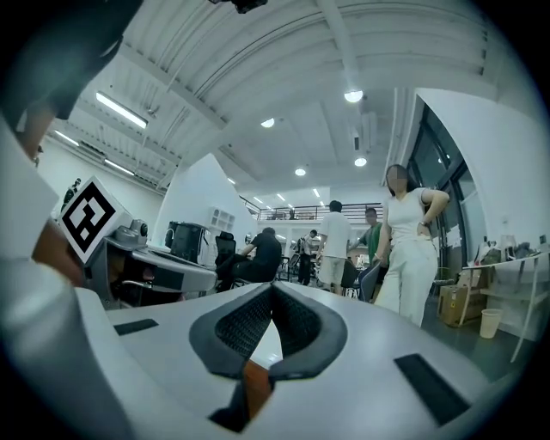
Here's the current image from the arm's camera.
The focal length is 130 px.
In camera coordinates, point (x=206, y=129) has a depth of 1.83 metres.
In camera coordinates, point (x=345, y=169) has a depth of 5.41 metres.
In camera coordinates, point (x=286, y=151) has a depth of 5.36 metres.
In camera coordinates, point (x=288, y=144) has a depth of 4.96 metres.
In camera coordinates, point (x=387, y=192) has a depth of 4.61 metres.
In camera coordinates, point (x=229, y=224) has a depth of 4.33 metres.
Point (x=352, y=174) appears at a camera distance of 5.40 metres.
